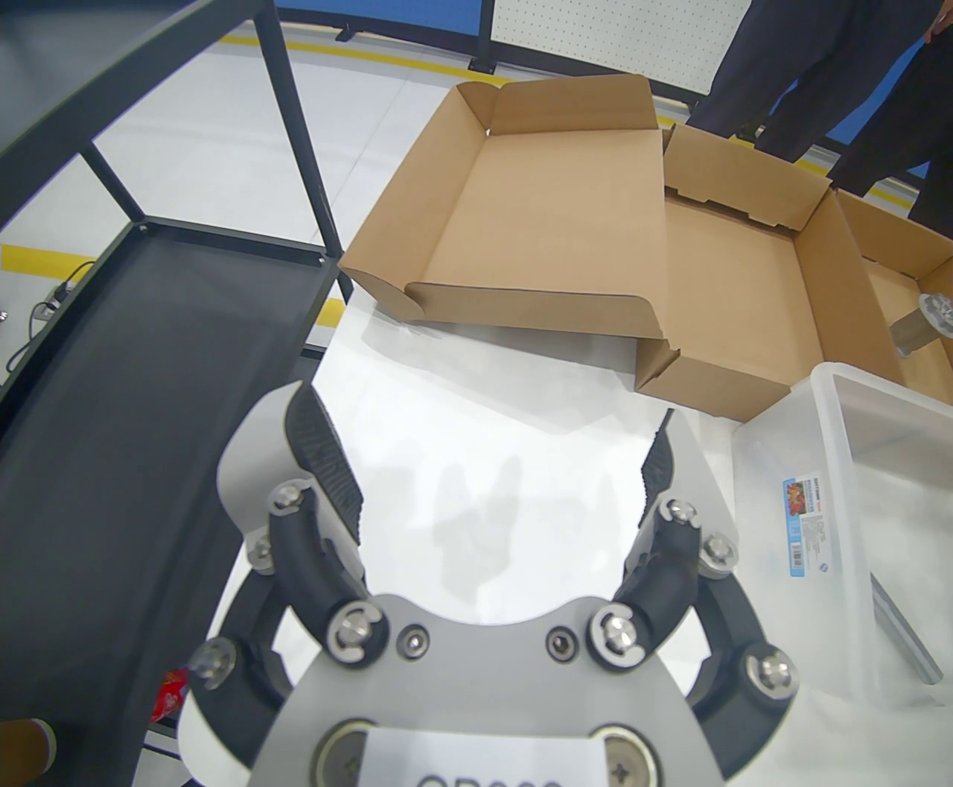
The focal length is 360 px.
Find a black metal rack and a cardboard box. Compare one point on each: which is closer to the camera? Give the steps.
Black metal rack: at (120, 413), depth ≈ 42.9 cm
Cardboard box: at (521, 212), depth ≈ 34.5 cm
Comparison: 34.5 < 42.9
Closer to the camera: cardboard box
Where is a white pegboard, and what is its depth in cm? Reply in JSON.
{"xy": [676, 42], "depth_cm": 130.8}
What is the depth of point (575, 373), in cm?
30.6
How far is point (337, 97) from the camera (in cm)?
144.0
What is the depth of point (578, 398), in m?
0.298
